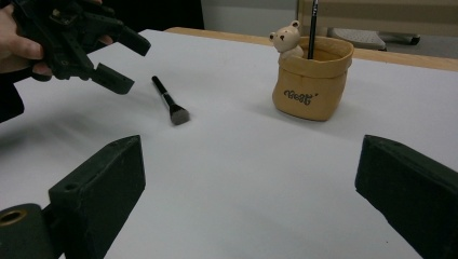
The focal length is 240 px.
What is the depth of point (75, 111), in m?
0.362
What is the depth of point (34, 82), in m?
0.469
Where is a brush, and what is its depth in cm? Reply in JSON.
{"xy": [178, 112], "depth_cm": 29.8}
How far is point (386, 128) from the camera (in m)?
0.256
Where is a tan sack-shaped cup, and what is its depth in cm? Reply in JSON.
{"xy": [312, 78], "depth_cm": 24.4}
